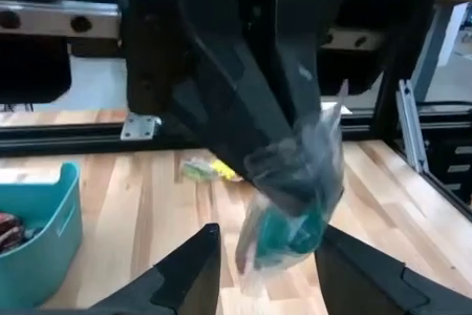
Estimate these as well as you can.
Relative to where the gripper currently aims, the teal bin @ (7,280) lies 18.9 centimetres to the left and 10.8 centimetres down.
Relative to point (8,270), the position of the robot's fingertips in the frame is higher.
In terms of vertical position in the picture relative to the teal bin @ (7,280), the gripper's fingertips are further up.
